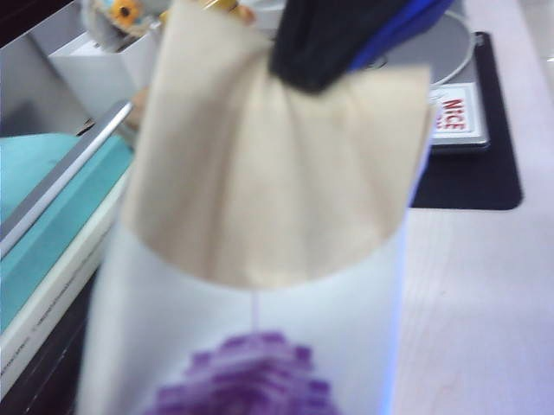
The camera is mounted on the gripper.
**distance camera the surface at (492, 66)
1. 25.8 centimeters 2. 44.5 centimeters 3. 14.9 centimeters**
2

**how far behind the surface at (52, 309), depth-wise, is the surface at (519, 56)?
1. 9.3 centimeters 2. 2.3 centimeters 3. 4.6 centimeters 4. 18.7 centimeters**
4

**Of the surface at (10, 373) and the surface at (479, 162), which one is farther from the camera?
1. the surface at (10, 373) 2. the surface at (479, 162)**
2

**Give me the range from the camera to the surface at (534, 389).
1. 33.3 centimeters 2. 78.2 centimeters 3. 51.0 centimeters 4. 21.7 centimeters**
4

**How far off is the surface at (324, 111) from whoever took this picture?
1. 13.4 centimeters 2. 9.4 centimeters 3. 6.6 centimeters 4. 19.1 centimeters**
3

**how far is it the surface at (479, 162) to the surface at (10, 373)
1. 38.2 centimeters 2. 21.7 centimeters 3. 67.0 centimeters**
1

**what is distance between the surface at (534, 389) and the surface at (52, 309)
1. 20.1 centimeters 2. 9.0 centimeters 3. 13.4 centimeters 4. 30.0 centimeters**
4

